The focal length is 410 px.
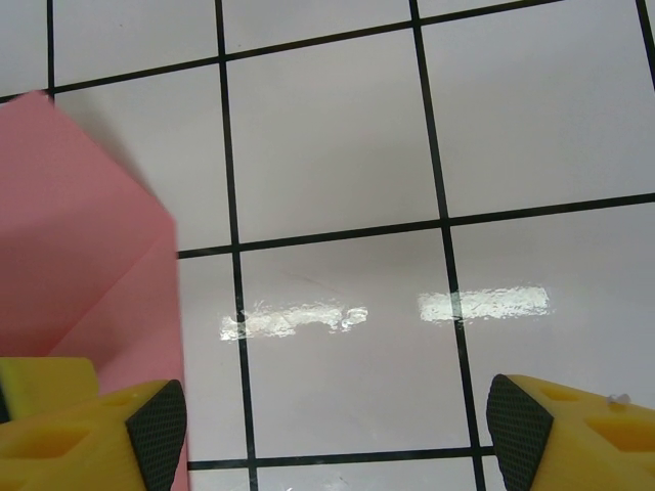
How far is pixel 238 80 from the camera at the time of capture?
20.7 cm

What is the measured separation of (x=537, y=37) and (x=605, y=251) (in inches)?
4.08

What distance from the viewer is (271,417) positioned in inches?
7.32

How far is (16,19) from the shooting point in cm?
23.0

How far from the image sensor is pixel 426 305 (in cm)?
18.2

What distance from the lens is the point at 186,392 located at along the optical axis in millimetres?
193

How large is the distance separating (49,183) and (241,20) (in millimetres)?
134

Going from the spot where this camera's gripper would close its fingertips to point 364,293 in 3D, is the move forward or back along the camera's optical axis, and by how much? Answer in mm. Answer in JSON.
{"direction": "forward", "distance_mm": 93}

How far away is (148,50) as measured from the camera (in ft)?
0.709

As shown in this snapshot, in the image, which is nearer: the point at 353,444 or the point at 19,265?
the point at 353,444

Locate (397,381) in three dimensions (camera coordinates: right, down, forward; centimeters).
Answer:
(3.1, 5.9, 18.0)

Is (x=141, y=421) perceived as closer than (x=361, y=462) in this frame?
Yes

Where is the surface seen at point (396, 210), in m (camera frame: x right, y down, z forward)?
(0.032, -0.018, 0.188)

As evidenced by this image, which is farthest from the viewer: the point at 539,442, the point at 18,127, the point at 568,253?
the point at 18,127

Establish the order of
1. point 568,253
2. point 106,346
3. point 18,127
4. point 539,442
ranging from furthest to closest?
point 18,127 > point 106,346 > point 568,253 > point 539,442

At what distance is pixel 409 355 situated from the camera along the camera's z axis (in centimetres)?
18.0

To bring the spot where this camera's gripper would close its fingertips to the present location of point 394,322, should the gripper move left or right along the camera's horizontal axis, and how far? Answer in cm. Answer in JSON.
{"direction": "right", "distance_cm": 2.8}

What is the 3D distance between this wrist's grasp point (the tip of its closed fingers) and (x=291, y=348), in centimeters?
9.8

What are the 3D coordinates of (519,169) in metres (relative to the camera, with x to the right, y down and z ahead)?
(0.087, -0.037, 0.183)

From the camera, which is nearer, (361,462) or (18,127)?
(361,462)

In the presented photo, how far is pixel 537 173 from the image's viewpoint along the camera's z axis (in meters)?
0.181

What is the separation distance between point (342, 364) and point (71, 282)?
0.479 ft

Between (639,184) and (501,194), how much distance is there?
58 millimetres

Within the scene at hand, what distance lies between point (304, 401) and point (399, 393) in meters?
0.043

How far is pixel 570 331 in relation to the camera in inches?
6.78

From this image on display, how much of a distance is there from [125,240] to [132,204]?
0.063 feet

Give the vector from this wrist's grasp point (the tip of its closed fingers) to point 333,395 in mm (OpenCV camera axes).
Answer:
(1, 32, 90)
